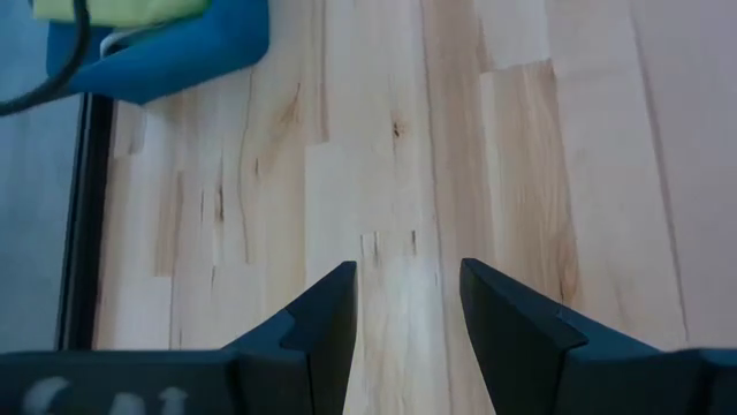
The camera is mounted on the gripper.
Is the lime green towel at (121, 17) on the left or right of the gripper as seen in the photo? left
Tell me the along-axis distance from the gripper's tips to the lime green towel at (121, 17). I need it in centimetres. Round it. 25
